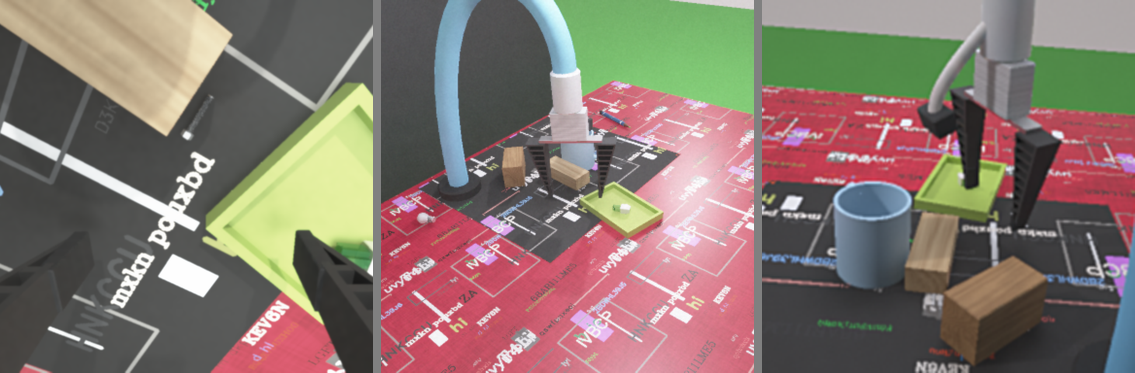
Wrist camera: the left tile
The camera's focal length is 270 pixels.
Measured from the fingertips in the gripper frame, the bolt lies 0 inches right, 2 inches up and 1 inch forward.
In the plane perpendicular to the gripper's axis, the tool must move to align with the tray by 3 inches right and 1 inch up.
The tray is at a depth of 5 inches.
